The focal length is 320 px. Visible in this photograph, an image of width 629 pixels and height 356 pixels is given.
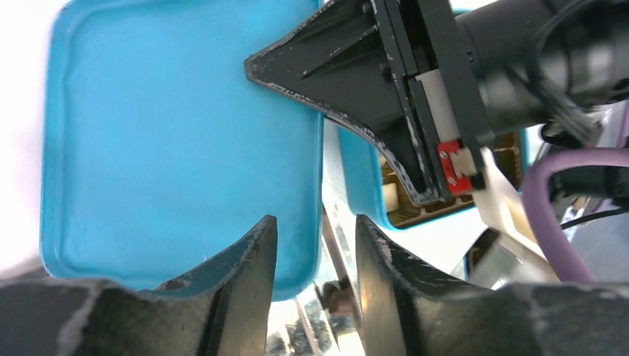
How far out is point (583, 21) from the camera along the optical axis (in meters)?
0.112

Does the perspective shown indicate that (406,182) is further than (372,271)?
Yes

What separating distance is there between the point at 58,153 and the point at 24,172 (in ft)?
0.213

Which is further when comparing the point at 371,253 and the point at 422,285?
the point at 371,253

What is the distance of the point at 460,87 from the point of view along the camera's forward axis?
113mm

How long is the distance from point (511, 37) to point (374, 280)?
10.1 cm

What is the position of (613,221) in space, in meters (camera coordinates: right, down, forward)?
(0.453, 0.065, 0.490)

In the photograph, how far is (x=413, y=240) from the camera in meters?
0.350

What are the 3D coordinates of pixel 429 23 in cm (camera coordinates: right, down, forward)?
(4.0, -5.7, 11.7)

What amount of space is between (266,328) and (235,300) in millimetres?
52

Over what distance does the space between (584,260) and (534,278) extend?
478 mm

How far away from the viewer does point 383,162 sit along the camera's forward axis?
0.292 metres

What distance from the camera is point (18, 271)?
222 mm

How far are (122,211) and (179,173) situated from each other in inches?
1.64

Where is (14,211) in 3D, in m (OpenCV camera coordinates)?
(-0.211, 0.023, 0.220)

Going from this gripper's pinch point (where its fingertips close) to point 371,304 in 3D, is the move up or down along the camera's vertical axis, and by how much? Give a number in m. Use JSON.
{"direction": "down", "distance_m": 0.023}

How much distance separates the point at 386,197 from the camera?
30.4 cm

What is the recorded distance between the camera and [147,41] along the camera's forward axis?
18.3 cm

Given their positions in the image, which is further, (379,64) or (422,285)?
(379,64)

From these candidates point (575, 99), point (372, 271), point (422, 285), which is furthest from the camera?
point (575, 99)

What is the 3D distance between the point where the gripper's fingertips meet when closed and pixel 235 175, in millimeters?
54

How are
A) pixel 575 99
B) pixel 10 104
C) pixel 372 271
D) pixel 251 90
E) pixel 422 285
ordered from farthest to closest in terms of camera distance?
pixel 10 104 → pixel 251 90 → pixel 575 99 → pixel 372 271 → pixel 422 285

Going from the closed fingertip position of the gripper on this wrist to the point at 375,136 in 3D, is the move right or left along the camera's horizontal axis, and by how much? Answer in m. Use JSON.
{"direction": "right", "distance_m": 0.025}

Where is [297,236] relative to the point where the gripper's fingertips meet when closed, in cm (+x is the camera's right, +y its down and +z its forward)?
(-0.9, 1.1, 1.8)

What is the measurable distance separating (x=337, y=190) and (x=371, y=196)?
4.8 centimetres

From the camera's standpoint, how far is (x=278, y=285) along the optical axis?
0.542ft

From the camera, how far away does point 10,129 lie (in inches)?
8.49
